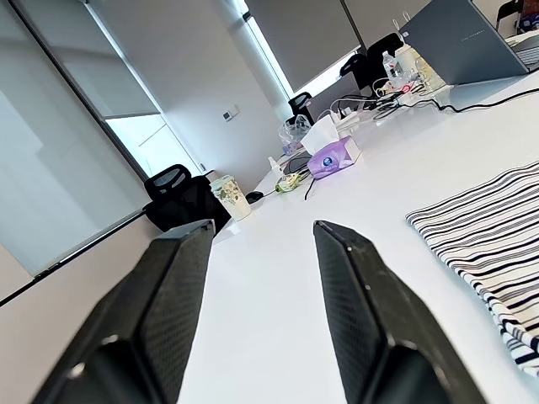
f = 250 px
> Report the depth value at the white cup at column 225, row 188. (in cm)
81.7
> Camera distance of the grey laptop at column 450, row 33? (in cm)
58.4
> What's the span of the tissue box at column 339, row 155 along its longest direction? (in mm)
145
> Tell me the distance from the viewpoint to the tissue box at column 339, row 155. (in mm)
684
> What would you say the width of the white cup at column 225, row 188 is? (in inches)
2.8
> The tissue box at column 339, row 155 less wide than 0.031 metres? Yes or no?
No
